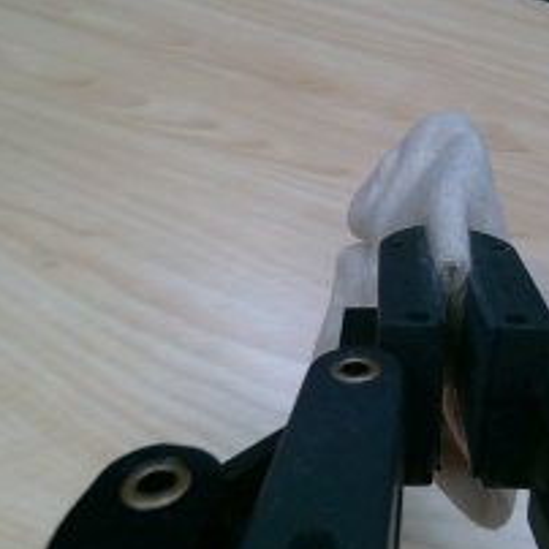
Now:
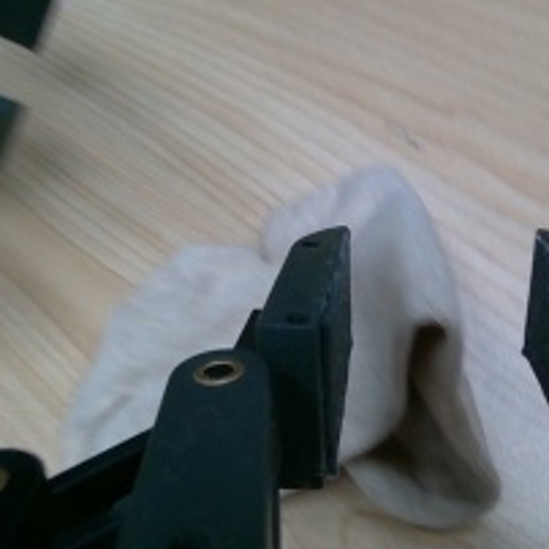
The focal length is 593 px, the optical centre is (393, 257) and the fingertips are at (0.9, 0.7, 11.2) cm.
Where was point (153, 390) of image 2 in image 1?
out of view
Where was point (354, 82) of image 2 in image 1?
[14, 217]
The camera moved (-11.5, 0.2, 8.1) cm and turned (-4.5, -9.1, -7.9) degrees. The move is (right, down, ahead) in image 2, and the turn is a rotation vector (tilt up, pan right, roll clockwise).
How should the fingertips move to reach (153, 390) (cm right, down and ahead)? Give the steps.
In image 1: out of view, so can't triangulate
Depth ~ 14.2 cm
Right of the camera = (x - centre x) * depth / focal length = (153 - 393) * 14.2 / 593 = -5.7 cm
Down from the camera = (y - centre y) * depth / focal length = (390 - 257) * 14.2 / 593 = 3.2 cm
Offset = (right, down, depth) - fingertips = (-5.7, 3.2, 14.2) - (0.9, 0.7, 11.2) = (-6.6, 2.5, 3.0) cm
Between the fingers? no
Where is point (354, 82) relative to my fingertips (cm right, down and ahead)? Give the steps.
In image 1: (14, 217)
Lens distortion: small
Corrected for the turn = (14, 217) rotated by (4.5, 9.1, 7.9) degrees = (143, 133)
Disparity in x = 143 - 354 = -211 px
Pixels from centre = 143 - 393 = -250 px
Depth = (focal length * move right - pixels from centre * move ahead) / disparity = (593 * (-11.5) - (-250) * 8.1) / (-211) = (-6819.5 - (-2025)) / (-211) = -4794.5 / (-211) = 22.7 cm
Right of the camera = (x - centre x) * depth / focal length = (354 - 393) * 22.7 / 593 = -1.5 cm
Down from the camera = (y - centre y) * depth / focal length = (82 - 257) * 22.7 / 593 = -6.7 cm
Offset = (right, down, depth) - fingertips = (-1.5, -6.7, 22.7) - (0.9, 0.7, 11.2) = (-2.4, -7.4, 11.5) cm
Between the fingers? no
